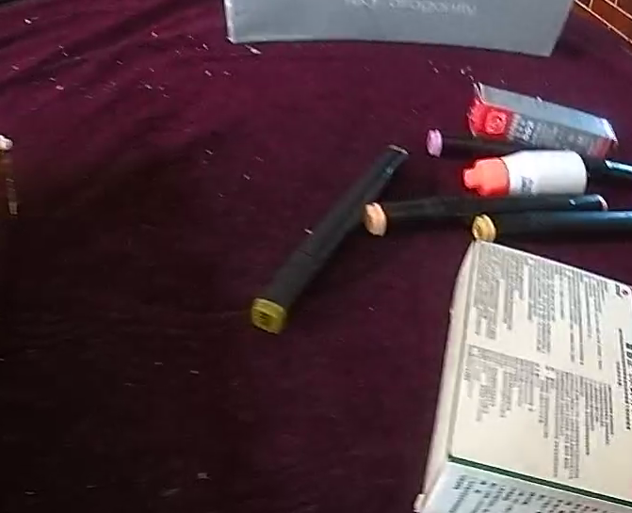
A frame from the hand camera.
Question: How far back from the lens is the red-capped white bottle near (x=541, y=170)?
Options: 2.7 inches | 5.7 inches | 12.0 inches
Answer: 12.0 inches

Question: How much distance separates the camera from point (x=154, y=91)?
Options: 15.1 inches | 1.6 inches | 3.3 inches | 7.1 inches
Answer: 15.1 inches

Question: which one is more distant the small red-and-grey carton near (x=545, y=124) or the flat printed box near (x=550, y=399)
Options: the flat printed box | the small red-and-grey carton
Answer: the small red-and-grey carton

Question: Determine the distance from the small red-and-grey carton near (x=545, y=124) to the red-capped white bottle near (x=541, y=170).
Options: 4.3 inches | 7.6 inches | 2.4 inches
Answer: 2.4 inches

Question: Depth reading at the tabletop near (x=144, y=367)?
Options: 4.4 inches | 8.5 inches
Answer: 8.5 inches

